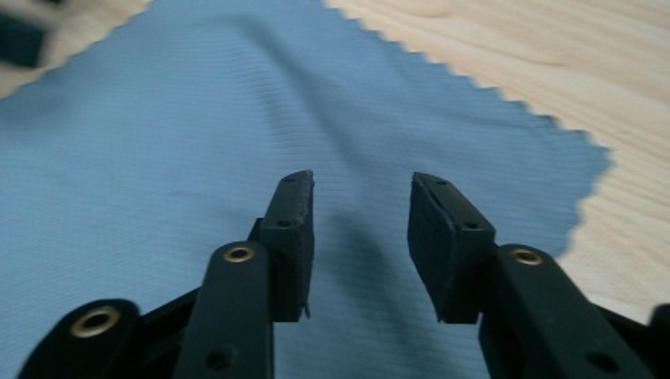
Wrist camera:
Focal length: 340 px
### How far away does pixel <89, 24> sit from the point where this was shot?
194 mm

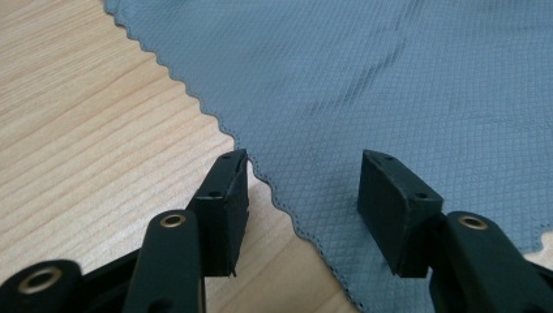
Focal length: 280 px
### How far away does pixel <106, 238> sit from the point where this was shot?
105 mm

